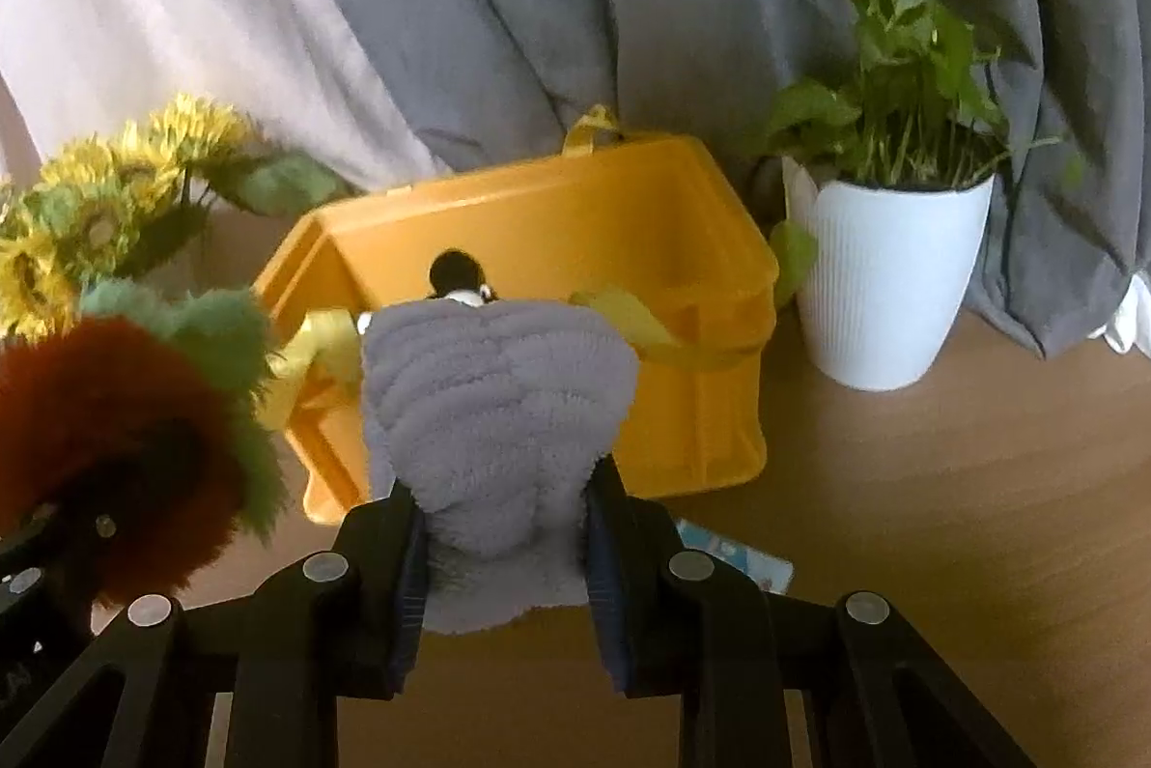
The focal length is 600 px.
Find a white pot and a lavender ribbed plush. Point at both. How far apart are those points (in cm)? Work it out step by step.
White pot: at (884, 290), depth ≈ 28.6 cm
Lavender ribbed plush: at (497, 406), depth ≈ 9.6 cm
Gap in the image plane ≈ 21.4 cm
Depth gap = 28.6 − 9.6 = 19.0 cm
Distance = √(gap in the image plane² + depth gap²) = √(21.4² + 19.0²) = 28.6 cm
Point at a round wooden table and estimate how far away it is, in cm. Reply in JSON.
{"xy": [980, 551], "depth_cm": 22.2}
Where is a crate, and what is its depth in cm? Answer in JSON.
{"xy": [700, 367], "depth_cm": 25.4}
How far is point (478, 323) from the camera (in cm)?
10.7
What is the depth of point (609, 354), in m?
0.108
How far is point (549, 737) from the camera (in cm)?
22.1
